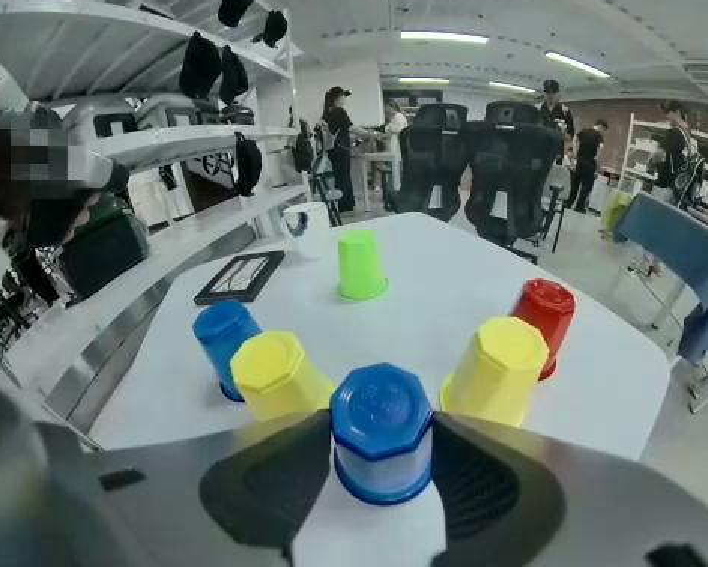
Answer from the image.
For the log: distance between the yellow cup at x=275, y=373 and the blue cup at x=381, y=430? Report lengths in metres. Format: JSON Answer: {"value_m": 0.070}
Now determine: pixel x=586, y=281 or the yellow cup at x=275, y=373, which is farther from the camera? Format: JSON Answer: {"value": "pixel x=586, y=281"}
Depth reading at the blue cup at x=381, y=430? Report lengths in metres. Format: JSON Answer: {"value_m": 0.087}
